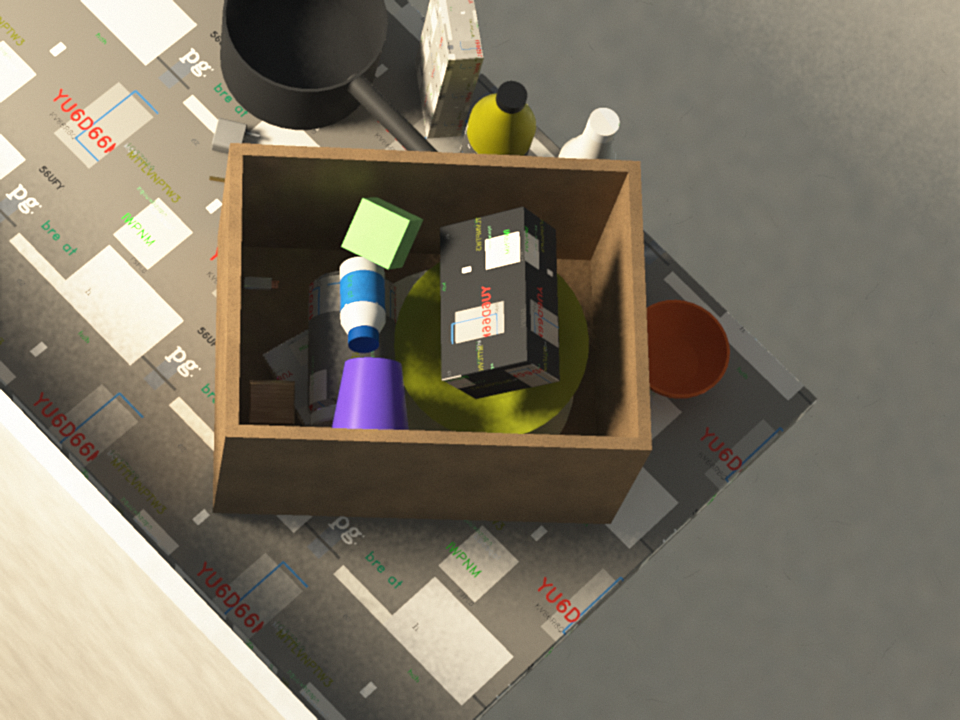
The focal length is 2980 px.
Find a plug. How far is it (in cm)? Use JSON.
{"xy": [260, 283], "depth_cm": 303.3}
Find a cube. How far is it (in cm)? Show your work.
Position in the image: (382, 233)
Endpoints: (353, 220), (410, 245)
Size in pixels = sqrt((410 - 353)^2 + (245 - 220)^2) = 62 px
Actual size: about 6.1 cm
Depth = focal length * actual size / size in pixels = 2980 * 6.1 / 62 = 293.2 cm
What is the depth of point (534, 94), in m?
4.140
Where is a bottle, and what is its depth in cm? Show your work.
Position in the image: (362, 303)
Endpoints: (362, 257), (362, 352)
Size in pixels = 352 - 257 = 95 px
Actual size: about 9.4 cm
Depth = focal length * actual size / size in pixels = 2980 * 9.4 / 95 = 294.9 cm
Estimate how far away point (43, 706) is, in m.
3.384
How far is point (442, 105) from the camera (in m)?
3.061
